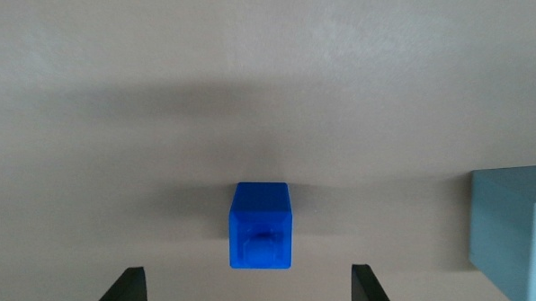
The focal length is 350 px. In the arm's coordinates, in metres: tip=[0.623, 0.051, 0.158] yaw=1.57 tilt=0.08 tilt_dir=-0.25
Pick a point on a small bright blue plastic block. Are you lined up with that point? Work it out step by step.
Small bright blue plastic block: at (261, 211)
Where the gripper would land: (266, 168)
Error right in the picture ≈ -0.002 m
Error up in the picture ≈ -0.012 m
Picture right, in the arm's axes = (cos(yaw), sin(yaw)) = (cos(1.57), sin(1.57)) = (0.001, 1.000)
Picture up, in the arm's axes = (-sin(yaw), cos(yaw)) = (-1.000, 0.001)
Move = error right × picture right + error up × picture up = -0.002 × (0.001, 1.000) + (-0.012) × (-1.000, 0.001) = (0.012, -0.002) m
New position = tip + move = (0.623, 0.051) + (0.012, -0.002) = (0.635, 0.049) m
Distance to move = √(0.012² + (-0.002)²) = 0.012 m
Lined up (within 0.02 m)? 0.012 < 0.02, so yes
